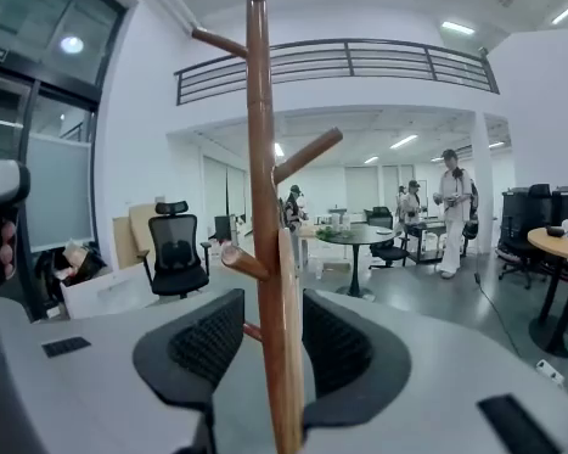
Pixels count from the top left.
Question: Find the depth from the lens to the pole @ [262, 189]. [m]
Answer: 0.20

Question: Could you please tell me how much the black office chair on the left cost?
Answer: Can't tell from the photo.

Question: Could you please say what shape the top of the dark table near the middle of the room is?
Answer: The tabletop is round.

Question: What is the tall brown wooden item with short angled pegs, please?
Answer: It looks like a coat rack.

